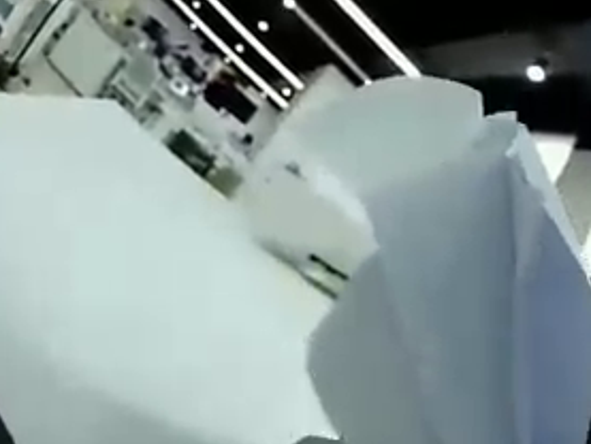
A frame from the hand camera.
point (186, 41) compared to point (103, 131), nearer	Point (103, 131).
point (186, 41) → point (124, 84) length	1.43 metres.
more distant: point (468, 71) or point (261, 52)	Point (261, 52).
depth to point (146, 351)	0.22 metres.
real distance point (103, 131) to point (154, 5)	6.22 metres.
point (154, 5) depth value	5.85 metres.
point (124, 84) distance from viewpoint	4.99 metres.
